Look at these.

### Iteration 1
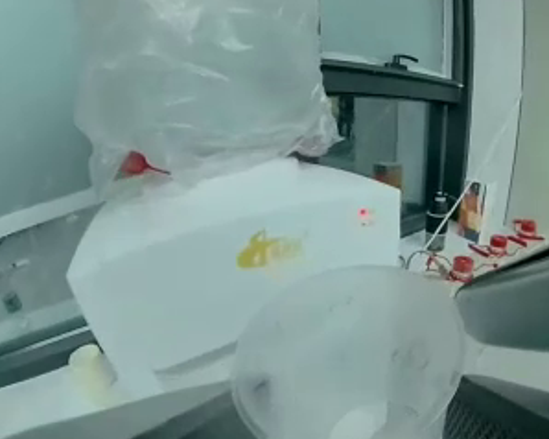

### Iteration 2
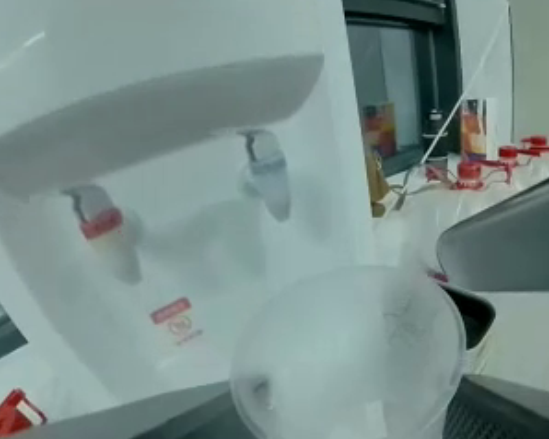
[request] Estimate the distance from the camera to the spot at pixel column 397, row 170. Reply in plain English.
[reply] Around 104.9 cm.
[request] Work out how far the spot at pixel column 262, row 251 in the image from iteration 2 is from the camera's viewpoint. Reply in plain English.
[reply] About 25.4 cm from the camera.
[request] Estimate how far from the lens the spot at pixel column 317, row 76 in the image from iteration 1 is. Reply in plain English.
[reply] Estimated at 29.4 cm.
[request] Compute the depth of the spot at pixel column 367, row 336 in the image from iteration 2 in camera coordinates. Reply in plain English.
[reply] It's roughly 8.9 cm from the lens.
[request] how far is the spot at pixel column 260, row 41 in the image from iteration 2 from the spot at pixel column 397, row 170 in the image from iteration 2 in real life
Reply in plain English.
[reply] Best guess: 101.1 cm.
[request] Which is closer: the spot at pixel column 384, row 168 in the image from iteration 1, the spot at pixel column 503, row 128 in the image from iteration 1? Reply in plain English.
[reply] The spot at pixel column 503, row 128 in the image from iteration 1 is closest.
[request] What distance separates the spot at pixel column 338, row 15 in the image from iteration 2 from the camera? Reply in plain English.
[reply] Close to 19.1 cm.
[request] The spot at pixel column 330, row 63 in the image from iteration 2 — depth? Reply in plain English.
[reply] The camera is 20.2 cm from the spot at pixel column 330, row 63 in the image from iteration 2.
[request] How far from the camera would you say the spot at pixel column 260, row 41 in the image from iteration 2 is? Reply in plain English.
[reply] Estimated at 17.6 cm.
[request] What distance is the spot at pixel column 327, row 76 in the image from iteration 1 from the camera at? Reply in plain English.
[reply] Roughly 82.2 cm from the viewpoint.
